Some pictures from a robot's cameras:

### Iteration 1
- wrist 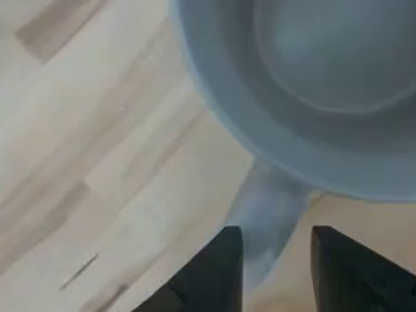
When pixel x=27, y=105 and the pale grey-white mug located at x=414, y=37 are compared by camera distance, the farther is pixel x=27, y=105.

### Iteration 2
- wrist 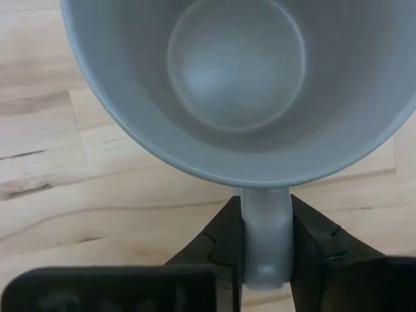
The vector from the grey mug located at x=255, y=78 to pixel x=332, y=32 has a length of 4 cm.
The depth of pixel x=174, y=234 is 17 cm.
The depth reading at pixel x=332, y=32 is 12 cm.
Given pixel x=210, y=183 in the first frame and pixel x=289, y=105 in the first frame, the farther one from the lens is pixel x=210, y=183 in the first frame.
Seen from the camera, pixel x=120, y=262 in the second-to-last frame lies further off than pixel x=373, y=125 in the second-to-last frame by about 5 cm.
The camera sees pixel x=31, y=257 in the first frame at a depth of 22 cm.
